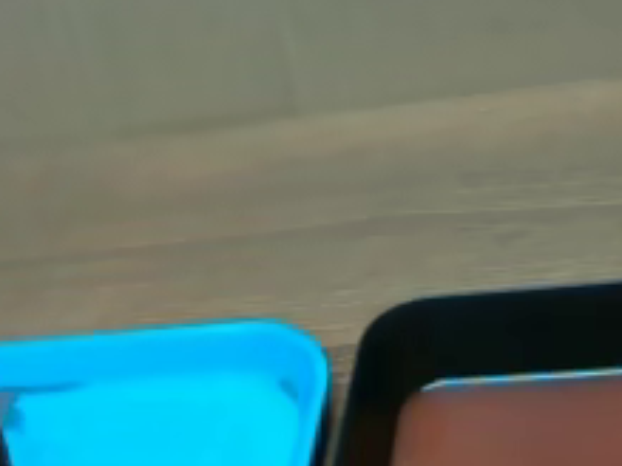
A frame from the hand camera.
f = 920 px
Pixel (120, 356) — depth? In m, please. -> Depth: 0.439 m.
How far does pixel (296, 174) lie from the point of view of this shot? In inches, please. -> It's 22.9 in away.
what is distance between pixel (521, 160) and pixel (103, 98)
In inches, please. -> roughly 12.5 in
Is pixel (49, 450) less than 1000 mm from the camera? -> yes
